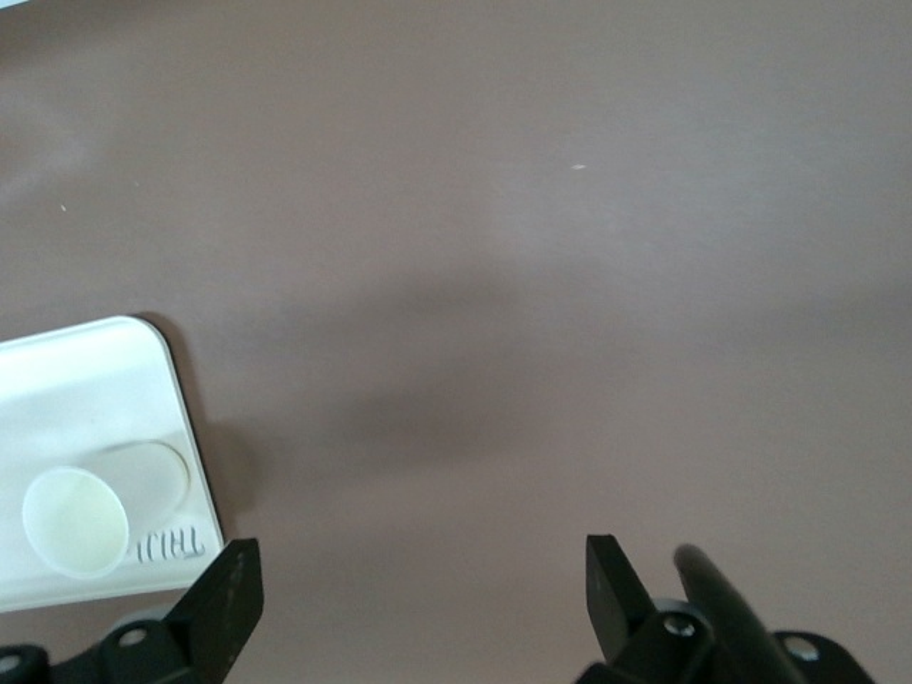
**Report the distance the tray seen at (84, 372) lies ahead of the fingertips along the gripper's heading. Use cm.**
26.8 centimetres.

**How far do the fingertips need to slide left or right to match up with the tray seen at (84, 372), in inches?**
11.0 inches left.

